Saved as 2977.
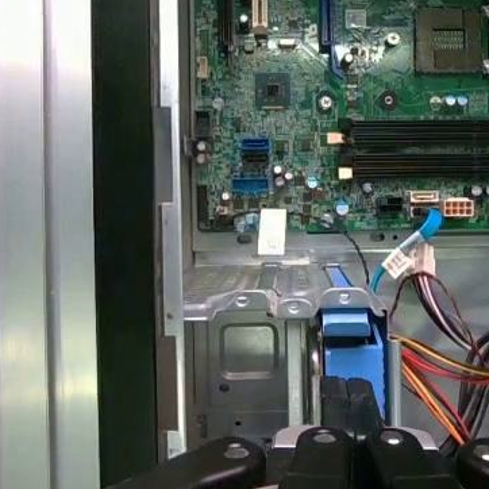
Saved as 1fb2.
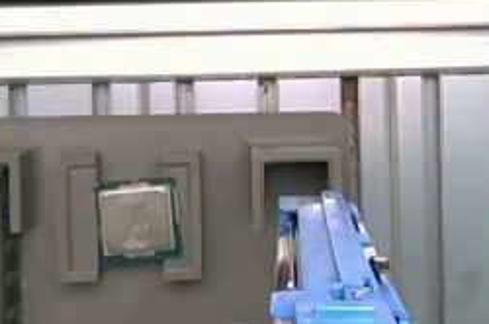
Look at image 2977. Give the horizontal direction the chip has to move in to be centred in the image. left
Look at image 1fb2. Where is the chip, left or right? left
